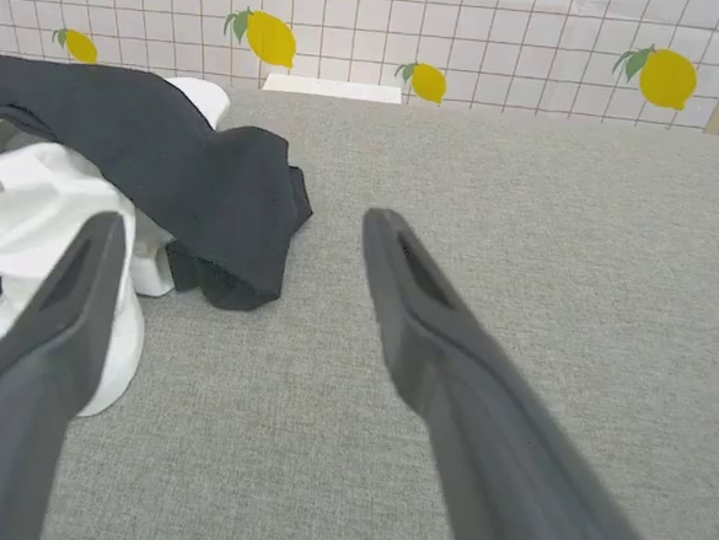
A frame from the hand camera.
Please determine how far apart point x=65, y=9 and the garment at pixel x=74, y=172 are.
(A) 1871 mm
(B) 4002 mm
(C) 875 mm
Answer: C
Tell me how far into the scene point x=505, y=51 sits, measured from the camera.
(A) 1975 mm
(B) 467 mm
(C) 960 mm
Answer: C
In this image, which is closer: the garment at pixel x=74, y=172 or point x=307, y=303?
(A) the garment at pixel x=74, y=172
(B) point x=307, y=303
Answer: A
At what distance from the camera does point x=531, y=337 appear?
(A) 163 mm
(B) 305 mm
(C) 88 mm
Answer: B
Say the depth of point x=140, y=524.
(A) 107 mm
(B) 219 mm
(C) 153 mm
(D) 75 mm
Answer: B
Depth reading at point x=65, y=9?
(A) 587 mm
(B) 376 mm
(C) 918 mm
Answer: C
